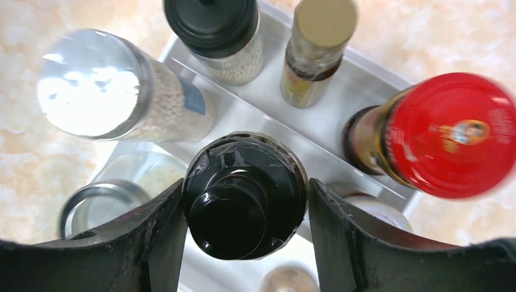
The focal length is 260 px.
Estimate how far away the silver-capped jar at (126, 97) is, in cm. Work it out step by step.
Actual size ≈ 5.0 cm
Opposite edges: (117, 139), (137, 48)
Size in the image = √((137 - 117)² + (139 - 48)²) = 93 px
Distance from the camera = focal length × actual size / size in the image = 260 × 5.0 / 93 = 14.0 cm
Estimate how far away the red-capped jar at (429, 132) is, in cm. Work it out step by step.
Actual size ≈ 6.0 cm
Opposite edges: (429, 78), (429, 193)
Size in the image = 193 - 78 = 115 px
Distance from the camera = focal length × actual size / size in the image = 260 × 6.0 / 115 = 13.6 cm
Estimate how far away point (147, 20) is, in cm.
29.2
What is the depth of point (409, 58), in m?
0.267
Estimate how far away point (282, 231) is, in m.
0.117
